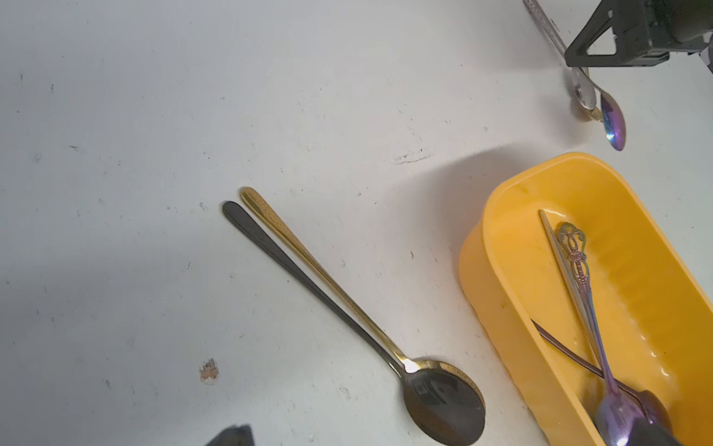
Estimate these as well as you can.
| the spot at pixel (x=662, y=143) depth from viewpoint | 453 mm |
| the spot at pixel (x=249, y=37) camera range | 355 mm |
| depth at the spot at pixel (x=79, y=115) | 291 mm |
| estimated depth of the spot at pixel (x=442, y=174) | 343 mm |
